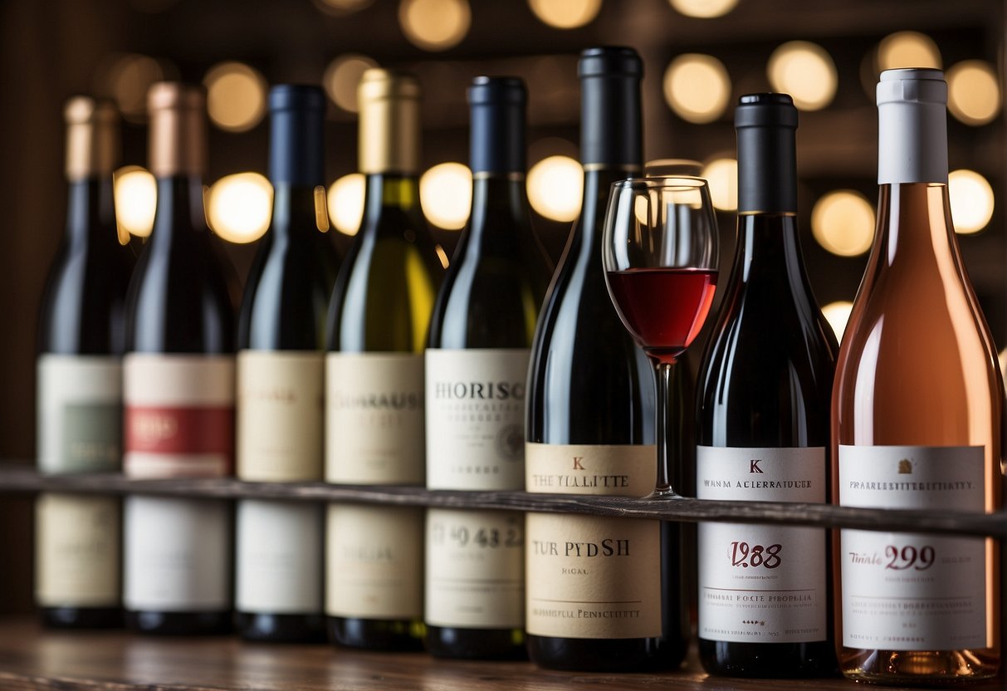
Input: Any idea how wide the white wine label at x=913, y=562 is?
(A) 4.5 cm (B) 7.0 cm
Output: (B) 7.0 cm
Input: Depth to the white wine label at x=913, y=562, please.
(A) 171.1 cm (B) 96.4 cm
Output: (B) 96.4 cm
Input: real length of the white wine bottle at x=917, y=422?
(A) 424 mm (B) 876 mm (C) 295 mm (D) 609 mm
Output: (C) 295 mm
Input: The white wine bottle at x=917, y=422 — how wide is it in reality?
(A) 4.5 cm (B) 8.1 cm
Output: (B) 8.1 cm
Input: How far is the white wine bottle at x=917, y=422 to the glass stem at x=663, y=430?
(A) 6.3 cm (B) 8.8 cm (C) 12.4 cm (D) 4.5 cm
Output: (C) 12.4 cm
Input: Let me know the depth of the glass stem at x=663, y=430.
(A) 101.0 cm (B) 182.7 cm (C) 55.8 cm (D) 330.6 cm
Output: (A) 101.0 cm
